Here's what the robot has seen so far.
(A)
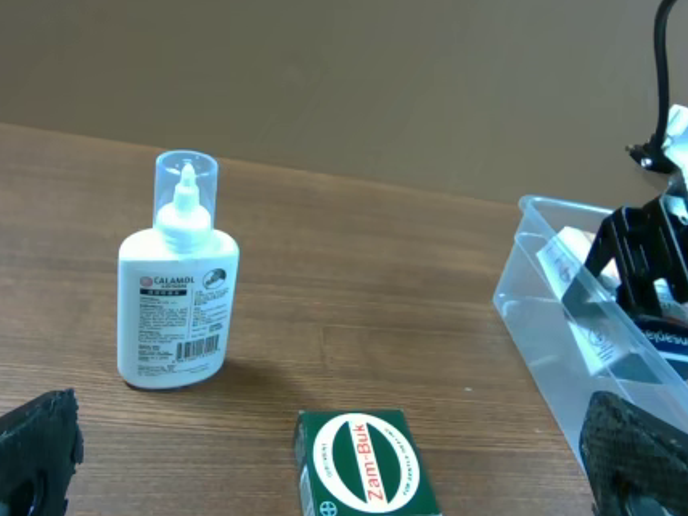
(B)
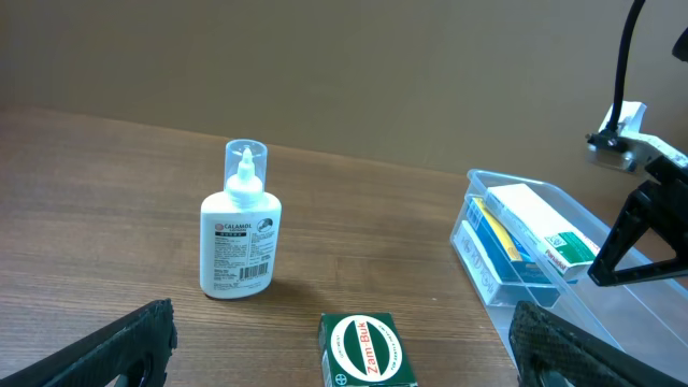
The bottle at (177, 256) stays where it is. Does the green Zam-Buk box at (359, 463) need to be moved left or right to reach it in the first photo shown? Left
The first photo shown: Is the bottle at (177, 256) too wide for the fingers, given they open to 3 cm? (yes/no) Yes
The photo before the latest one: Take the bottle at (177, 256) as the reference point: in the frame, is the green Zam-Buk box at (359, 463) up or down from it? Down
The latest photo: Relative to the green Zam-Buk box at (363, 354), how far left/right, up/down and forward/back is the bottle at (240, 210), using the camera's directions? Left by 9.3 cm, up by 10.8 cm, forward by 0.3 cm
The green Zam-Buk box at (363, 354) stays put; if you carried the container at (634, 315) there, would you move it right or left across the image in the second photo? Left
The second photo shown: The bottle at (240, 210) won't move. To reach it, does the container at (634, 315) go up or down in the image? Up
